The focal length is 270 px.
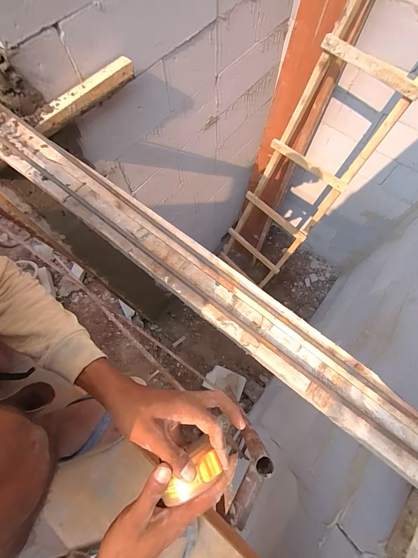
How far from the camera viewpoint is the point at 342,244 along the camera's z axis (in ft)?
7.210

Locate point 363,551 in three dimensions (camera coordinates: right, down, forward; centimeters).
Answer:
(30.3, 52.6, 51.4)

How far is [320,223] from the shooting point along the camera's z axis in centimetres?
220.4

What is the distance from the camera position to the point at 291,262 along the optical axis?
8.469ft

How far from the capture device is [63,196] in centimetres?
54.5

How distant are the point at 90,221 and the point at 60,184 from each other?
93 mm

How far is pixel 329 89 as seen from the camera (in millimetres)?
1259

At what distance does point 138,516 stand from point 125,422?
8.5 cm

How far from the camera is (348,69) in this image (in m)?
1.213

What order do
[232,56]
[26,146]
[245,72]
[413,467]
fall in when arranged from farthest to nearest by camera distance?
[245,72] > [232,56] > [26,146] > [413,467]

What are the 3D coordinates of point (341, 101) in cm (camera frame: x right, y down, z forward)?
(72.7, -97.1, 138.1)

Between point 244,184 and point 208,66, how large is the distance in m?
0.949

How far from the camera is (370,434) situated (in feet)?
1.306

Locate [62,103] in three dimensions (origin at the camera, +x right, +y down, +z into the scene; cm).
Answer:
(-38.1, -46.7, 71.1)

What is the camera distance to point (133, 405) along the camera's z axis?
0.306 m

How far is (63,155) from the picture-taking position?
58.1 centimetres

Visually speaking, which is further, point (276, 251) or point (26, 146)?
point (276, 251)

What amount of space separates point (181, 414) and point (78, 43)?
35.00 inches

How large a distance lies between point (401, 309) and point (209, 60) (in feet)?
4.126

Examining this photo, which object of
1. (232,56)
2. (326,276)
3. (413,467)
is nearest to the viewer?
(413,467)

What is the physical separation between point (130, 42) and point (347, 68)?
1050mm

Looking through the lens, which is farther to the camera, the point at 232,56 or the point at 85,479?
the point at 232,56

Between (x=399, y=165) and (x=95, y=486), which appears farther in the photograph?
(x=399, y=165)
